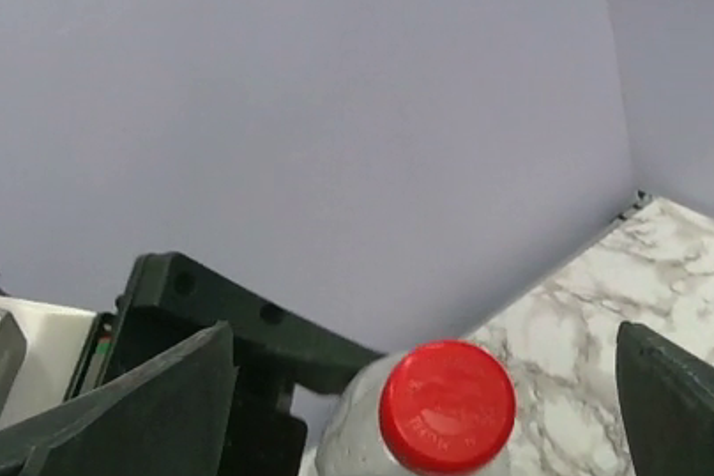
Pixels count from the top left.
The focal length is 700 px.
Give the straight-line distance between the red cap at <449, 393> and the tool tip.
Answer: Something like 0.7 inches.
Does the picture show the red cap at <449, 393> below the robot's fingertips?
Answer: Yes.
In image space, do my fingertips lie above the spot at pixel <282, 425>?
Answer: Yes.
